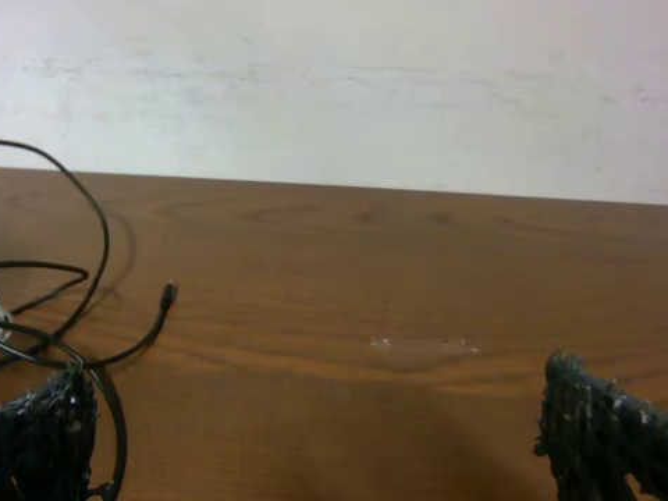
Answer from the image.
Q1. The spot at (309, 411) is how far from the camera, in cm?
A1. 30.0 cm.

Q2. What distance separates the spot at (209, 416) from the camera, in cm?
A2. 29.3 cm.

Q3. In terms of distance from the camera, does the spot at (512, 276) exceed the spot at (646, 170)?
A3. No.

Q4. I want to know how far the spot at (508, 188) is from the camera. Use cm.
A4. 60.9 cm.

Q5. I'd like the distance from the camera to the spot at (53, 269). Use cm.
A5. 42.8 cm.

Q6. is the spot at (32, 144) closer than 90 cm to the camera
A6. Yes.

